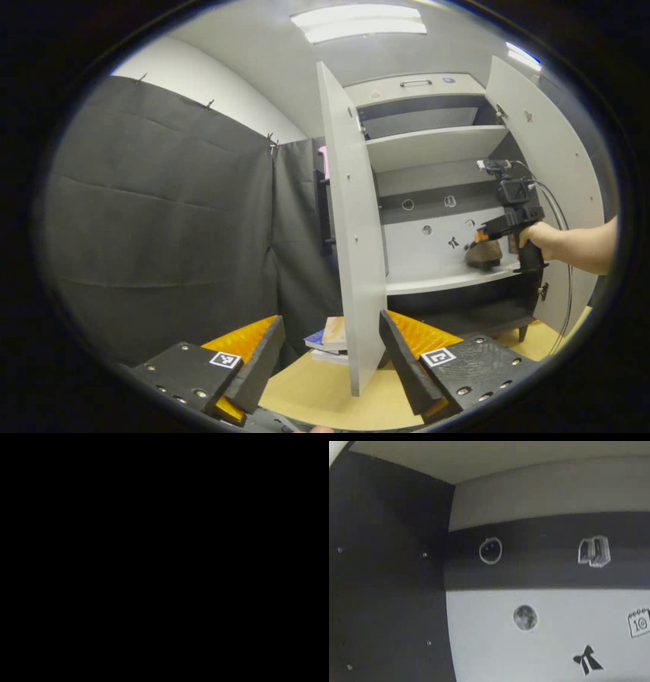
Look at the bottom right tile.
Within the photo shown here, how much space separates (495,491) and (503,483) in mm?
20

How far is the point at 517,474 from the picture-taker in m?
0.378

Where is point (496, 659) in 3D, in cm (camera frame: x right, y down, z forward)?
(0.4, 17.2, 35.9)

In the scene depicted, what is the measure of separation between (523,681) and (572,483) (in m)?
0.344

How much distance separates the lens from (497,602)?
1.201 feet

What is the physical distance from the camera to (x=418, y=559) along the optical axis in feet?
1.269

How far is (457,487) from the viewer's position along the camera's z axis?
451 mm

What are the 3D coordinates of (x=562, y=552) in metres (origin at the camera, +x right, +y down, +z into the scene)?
(0.097, -0.014, 0.318)

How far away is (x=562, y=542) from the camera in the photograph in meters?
0.320

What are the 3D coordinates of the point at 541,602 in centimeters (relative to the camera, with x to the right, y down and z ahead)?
(7.2, 6.5, 32.6)

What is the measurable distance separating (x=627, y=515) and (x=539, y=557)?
134 mm

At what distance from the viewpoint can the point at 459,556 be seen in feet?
1.365

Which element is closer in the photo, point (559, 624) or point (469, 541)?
point (559, 624)

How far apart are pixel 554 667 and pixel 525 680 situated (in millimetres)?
57

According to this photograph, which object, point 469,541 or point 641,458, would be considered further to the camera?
point 469,541

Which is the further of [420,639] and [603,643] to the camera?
[420,639]

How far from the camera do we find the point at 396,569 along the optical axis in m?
0.349

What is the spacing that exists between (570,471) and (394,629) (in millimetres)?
356

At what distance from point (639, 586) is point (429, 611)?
0.322 metres

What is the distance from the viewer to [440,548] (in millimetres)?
430

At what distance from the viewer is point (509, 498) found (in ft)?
1.243
